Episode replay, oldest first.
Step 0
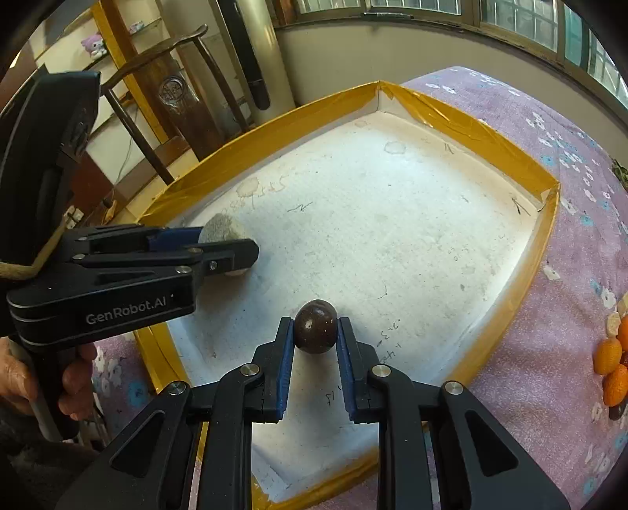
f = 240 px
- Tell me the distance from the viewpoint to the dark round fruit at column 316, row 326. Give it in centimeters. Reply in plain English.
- It's about 11.2 cm away.
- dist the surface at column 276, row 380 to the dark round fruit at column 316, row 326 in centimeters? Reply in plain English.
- Around 4.0 cm, point to point.
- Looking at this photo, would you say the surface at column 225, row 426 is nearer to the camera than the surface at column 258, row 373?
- yes
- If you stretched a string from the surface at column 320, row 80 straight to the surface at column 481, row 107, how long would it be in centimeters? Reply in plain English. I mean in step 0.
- It comes to 160.2 cm.
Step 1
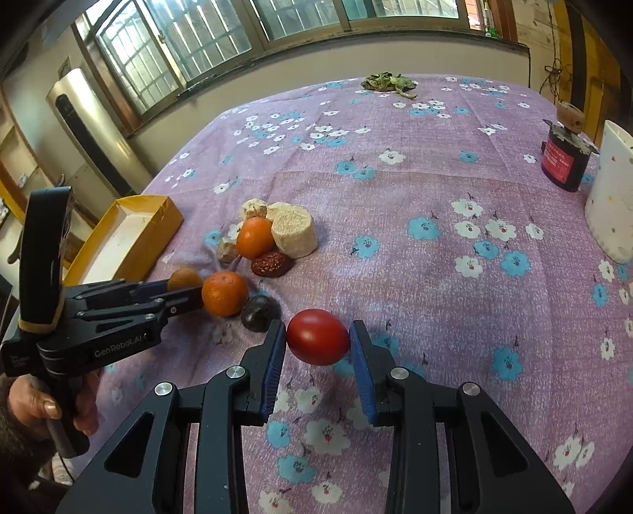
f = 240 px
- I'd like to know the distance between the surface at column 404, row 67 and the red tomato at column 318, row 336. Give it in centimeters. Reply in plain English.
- About 125.4 cm apart.
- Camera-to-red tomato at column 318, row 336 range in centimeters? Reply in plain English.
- That's 10.9 cm.
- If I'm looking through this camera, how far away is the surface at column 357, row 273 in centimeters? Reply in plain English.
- Close to 16.8 cm.
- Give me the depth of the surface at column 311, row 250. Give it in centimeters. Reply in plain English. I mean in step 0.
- Close to 16.7 cm.
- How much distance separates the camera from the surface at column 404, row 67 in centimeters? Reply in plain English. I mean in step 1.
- Looks like 80.5 cm.
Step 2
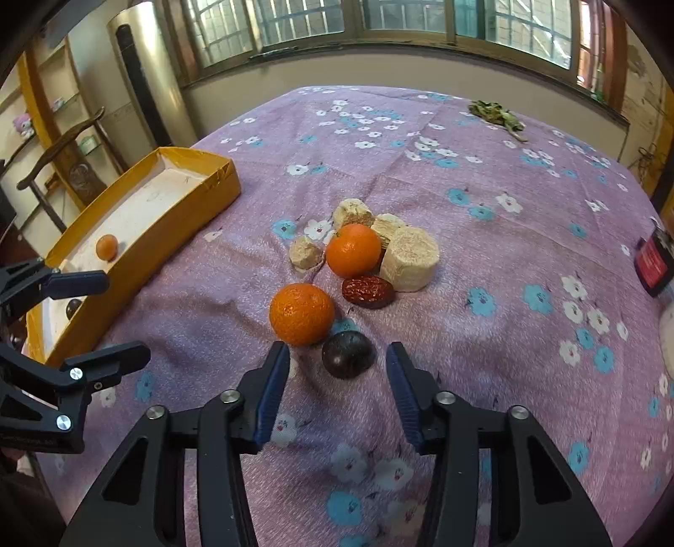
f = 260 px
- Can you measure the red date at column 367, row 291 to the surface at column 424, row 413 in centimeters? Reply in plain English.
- Roughly 8.6 cm.
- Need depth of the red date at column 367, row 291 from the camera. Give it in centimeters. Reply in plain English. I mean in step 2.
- It's roughly 14.7 cm from the lens.
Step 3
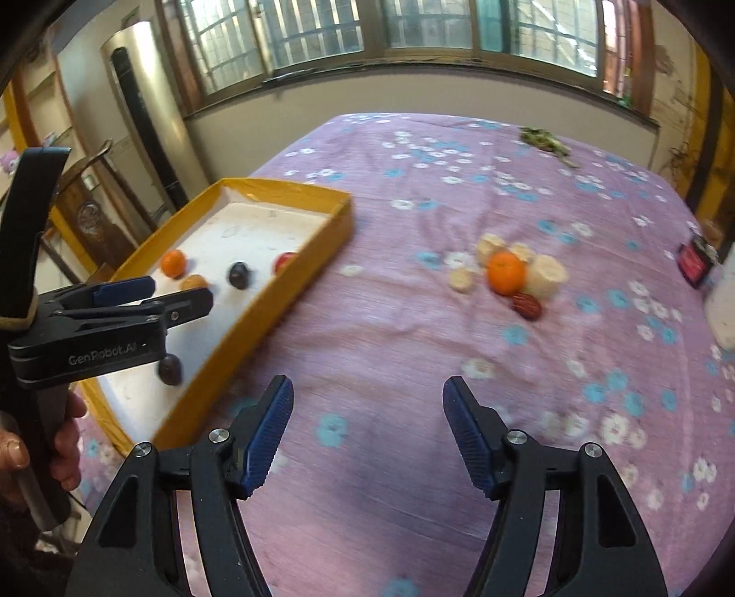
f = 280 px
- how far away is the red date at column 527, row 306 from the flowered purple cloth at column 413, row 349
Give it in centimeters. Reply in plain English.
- Close to 9.6 cm.
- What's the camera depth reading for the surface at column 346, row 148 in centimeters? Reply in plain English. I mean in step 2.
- The surface at column 346, row 148 sits about 28.7 cm away.
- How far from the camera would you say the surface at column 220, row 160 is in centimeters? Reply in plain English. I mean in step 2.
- 23.9 cm, roughly.
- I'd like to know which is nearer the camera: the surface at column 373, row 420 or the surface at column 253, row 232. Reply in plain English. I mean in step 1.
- I'd say the surface at column 373, row 420.
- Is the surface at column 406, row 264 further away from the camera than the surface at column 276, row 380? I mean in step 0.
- yes
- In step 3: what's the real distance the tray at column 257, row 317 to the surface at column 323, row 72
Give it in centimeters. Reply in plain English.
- About 140.1 cm, straight-line.
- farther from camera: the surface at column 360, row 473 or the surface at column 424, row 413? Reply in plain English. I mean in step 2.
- The surface at column 360, row 473 is further away.
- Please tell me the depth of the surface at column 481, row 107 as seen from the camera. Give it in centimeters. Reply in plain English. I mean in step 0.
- 25.2 cm from the camera.
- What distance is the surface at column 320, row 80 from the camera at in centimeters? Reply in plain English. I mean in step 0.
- It's 140.7 cm away.
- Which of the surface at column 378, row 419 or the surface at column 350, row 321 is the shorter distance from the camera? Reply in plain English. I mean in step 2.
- It looks like the surface at column 378, row 419 is nearer.
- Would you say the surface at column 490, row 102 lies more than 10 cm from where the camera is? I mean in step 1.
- yes
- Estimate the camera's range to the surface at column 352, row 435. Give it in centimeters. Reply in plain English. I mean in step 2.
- Around 11.2 cm.
